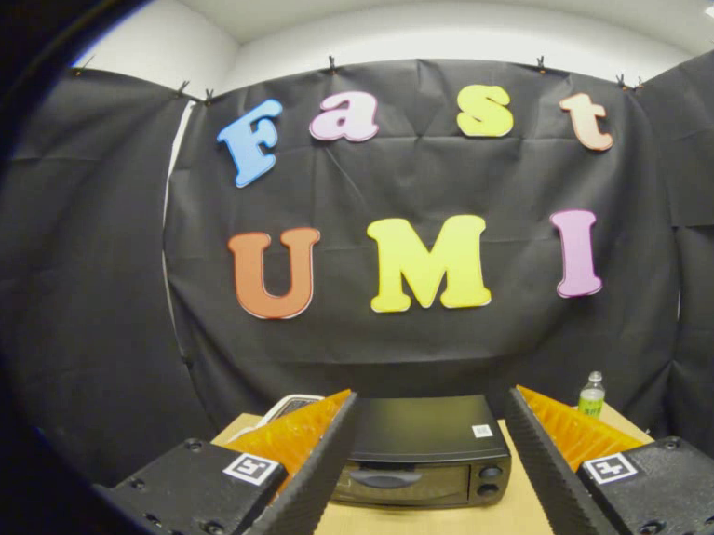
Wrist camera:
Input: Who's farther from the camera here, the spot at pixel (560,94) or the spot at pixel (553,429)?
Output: The spot at pixel (560,94)
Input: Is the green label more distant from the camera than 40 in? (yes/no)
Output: No
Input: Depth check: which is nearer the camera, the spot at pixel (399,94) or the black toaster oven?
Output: The black toaster oven
